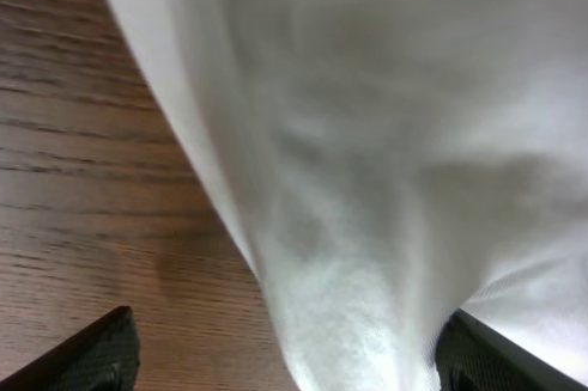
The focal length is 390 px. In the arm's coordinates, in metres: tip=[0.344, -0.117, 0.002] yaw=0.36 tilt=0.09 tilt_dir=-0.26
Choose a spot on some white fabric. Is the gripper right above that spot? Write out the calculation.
White fabric: pixel (419, 115)
Where the gripper would land: (283, 303)
Offset right in the picture ≈ 0.027 m
Offset up in the picture ≈ 0.051 m
Picture right, in the arm's axes = (cos(yaw), sin(yaw)) = (cos(0.36), sin(0.36)) = (0.936, 0.352)
Picture up, in the arm's axes = (-sin(yaw), cos(yaw)) = (-0.352, 0.936)
Move = offset right · picture right + offset up · picture up = 0.027 · (0.936, 0.352) + 0.051 · (-0.352, 0.936) = (0.007, 0.057) m
Target = tip + move = (0.344, -0.117) + (0.007, 0.057) = (0.351, -0.060) m
Length of the move = √(0.007² + 0.057²) = 0.057 m
Lined up (within 0.02 m)? 0.057 ≥ 0.02, so no
